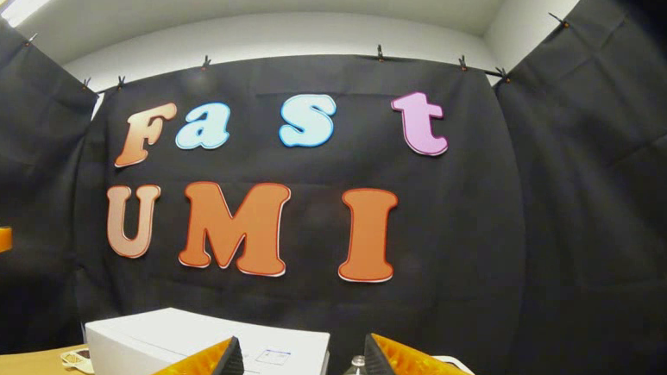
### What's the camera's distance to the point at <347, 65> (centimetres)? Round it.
101

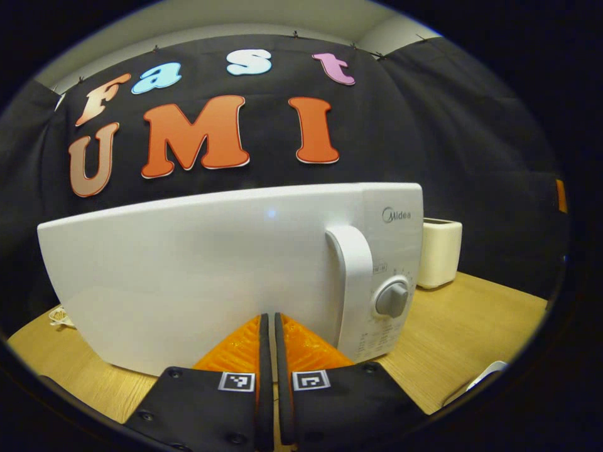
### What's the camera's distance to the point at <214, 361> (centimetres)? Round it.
8

